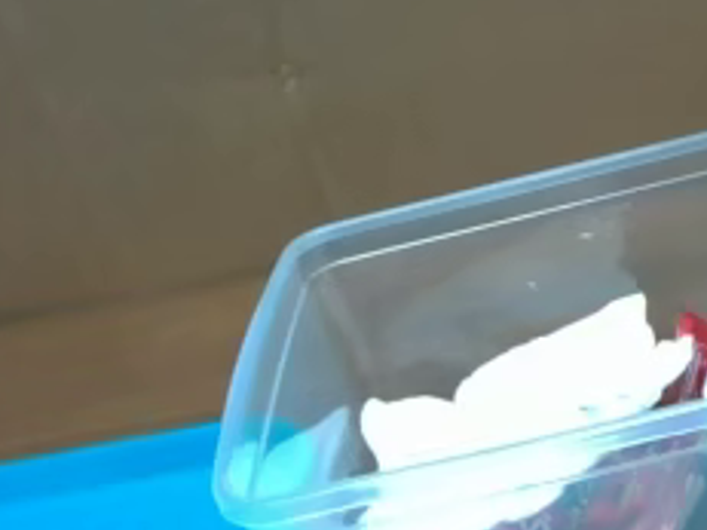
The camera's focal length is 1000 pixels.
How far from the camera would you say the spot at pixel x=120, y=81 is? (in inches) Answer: 25.0in
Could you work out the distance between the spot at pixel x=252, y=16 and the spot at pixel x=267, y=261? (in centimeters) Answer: 16.4cm
